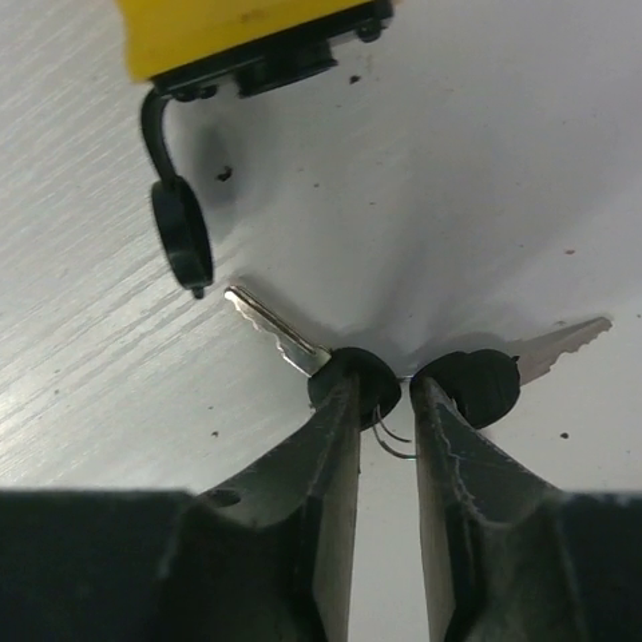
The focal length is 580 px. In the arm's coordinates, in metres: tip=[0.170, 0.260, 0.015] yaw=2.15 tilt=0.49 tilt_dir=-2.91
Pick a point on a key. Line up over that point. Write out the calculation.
Key: at (306, 355)
Where the gripper would land: (382, 374)
Gap right in the picture ≈ -0.020 m
Gap up in the picture ≈ 0.007 m
Picture right, in the arm's axes = (cos(yaw), sin(yaw)) = (cos(2.15), sin(2.15)) = (-0.547, 0.837)
Picture up, in the arm's axes = (-sin(yaw), cos(yaw)) = (-0.837, -0.547)
Move = gap right × picture right + gap up × picture up = -0.020 × (-0.547, 0.837) + 0.007 × (-0.837, -0.547) = (0.005, -0.021) m
Target = tip + move = (0.170, 0.260) + (0.005, -0.021) = (0.175, 0.239) m
Distance to move = √(0.005² + (-0.021)²) = 0.022 m
Already lined up (within 0.02 m)? 0.022 ≥ 0.02, so no
